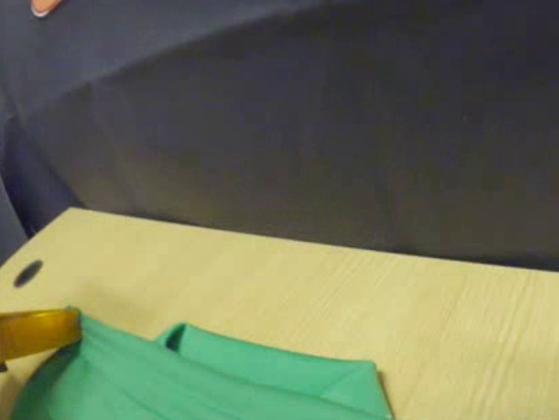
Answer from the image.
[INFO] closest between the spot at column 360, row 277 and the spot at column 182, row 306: the spot at column 360, row 277
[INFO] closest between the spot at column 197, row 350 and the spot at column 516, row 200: the spot at column 516, row 200
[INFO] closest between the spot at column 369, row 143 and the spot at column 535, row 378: the spot at column 535, row 378
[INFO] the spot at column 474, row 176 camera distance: 22 cm
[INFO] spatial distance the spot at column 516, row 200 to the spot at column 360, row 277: 11 cm
